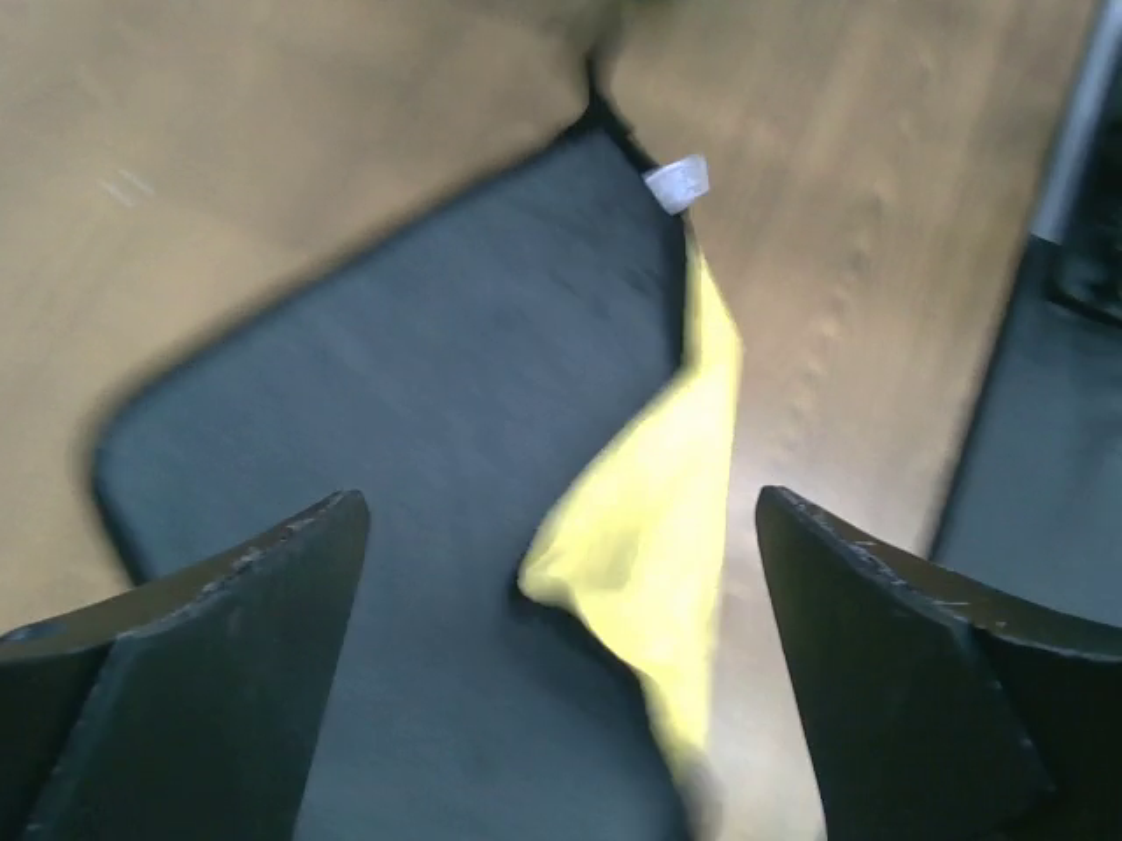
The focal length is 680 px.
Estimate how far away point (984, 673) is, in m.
0.069
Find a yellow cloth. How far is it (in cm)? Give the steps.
Location: (628, 551)
Edges: (561, 498), (725, 513)
Apparent span = sqrt((725 - 561)**2 + (513 - 498)**2) = 165 px
Actual span ~ 6.9 cm
Distance = focal length * actual span / apparent span = 680 * 6.9 / 165 = 28.4 cm
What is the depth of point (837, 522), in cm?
11.7
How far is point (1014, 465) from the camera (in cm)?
29.8
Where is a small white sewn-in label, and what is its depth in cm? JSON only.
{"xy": [679, 183], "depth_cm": 33.5}
